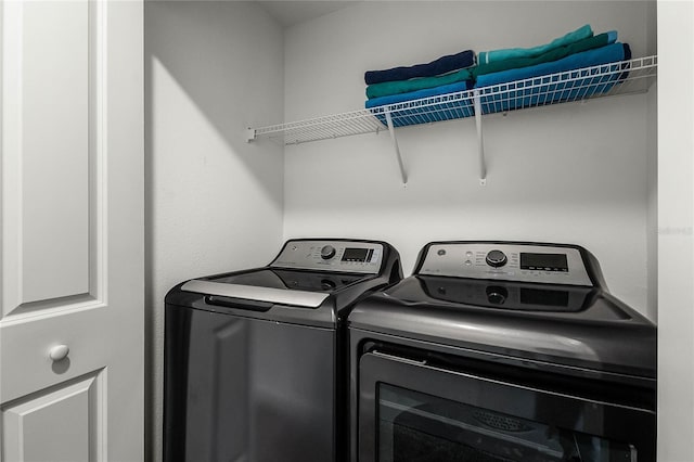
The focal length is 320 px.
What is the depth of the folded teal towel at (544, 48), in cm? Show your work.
Opposite edges: (476, 62), (593, 31)
True span ≈ 41.2 cm
Apparent span = √((593 - 476)² + (62 - 31)²) = 121 px
Distance from the camera = focal length × true span / apparent span = 320 × 41.2 / 121 = 109.0 cm
